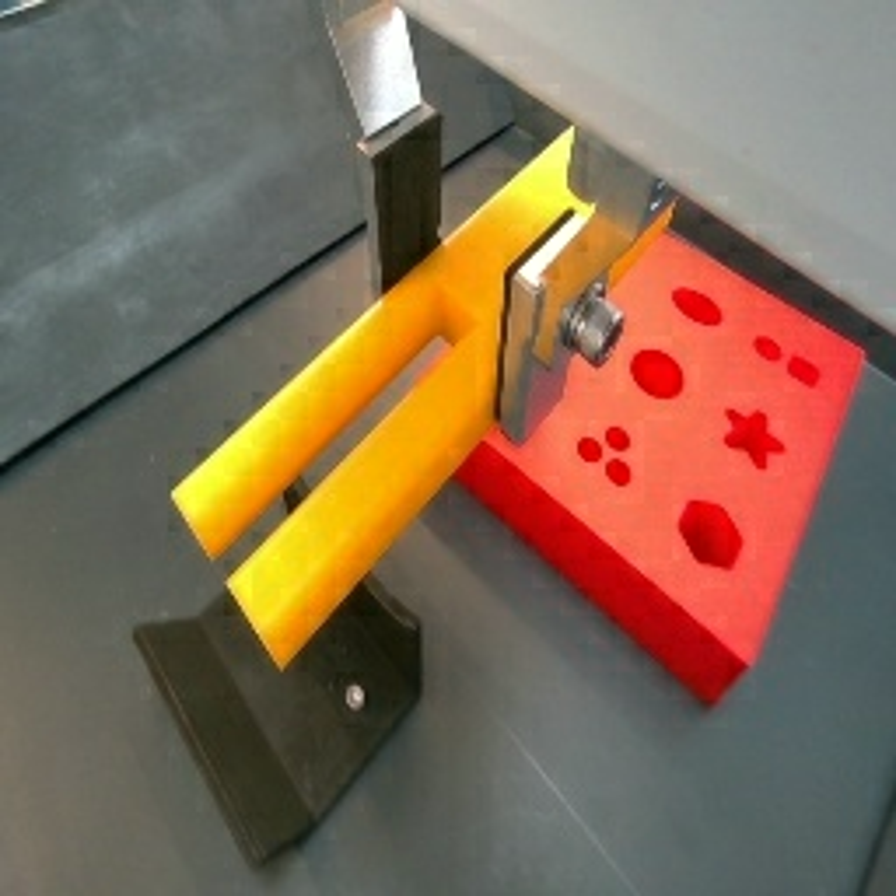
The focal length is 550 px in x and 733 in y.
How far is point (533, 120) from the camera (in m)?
0.602
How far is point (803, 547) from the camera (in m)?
0.368
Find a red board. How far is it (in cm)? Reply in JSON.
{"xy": [673, 484], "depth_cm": 33.0}
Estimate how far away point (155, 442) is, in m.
0.402
